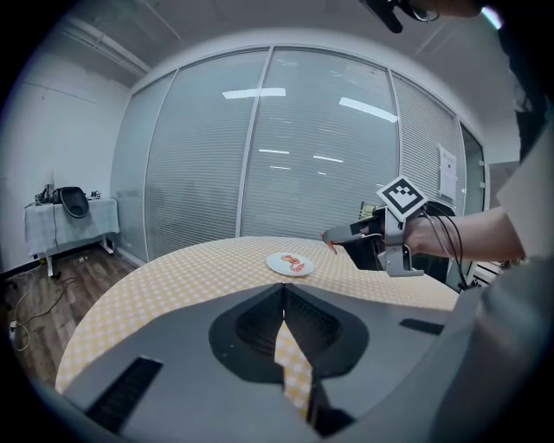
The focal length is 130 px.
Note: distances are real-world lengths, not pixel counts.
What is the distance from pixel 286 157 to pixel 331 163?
0.960 feet

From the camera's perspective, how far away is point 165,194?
925 millimetres

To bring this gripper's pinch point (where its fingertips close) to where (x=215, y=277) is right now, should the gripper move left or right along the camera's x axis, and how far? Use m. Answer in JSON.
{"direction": "left", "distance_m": 0.163}

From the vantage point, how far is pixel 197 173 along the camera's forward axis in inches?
34.42

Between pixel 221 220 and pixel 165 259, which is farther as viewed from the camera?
pixel 221 220

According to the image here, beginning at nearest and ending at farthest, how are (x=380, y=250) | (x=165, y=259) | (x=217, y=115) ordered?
(x=380, y=250), (x=165, y=259), (x=217, y=115)

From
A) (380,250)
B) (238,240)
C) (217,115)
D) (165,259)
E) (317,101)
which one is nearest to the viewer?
(380,250)

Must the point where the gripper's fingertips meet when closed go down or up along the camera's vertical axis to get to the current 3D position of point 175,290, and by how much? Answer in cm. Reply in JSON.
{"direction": "down", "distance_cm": 9.5}

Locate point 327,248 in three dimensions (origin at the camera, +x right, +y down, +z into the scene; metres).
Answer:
(0.250, 0.143, 0.627)

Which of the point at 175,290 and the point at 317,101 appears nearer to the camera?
the point at 175,290

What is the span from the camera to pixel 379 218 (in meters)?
0.19

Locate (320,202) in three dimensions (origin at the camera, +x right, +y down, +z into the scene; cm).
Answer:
(27.9, -12.1, 82.5)

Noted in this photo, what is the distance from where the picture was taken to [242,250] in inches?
18.93

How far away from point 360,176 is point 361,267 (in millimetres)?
772

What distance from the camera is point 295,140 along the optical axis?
2.577ft

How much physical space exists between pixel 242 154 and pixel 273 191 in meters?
0.34

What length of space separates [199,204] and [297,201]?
72.9cm

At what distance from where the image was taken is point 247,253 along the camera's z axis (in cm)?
46.7

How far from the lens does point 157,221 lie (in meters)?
0.97

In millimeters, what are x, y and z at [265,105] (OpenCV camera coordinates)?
(-92, -840, 763)

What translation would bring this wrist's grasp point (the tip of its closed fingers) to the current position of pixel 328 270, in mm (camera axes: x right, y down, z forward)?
(160, 113, 293)

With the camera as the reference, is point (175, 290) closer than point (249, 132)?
Yes

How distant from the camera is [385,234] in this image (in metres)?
0.16

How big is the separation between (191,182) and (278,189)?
68.0 cm

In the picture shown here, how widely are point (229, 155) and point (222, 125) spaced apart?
25.9 cm

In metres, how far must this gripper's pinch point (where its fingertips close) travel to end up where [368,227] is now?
0.17

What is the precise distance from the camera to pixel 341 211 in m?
0.82
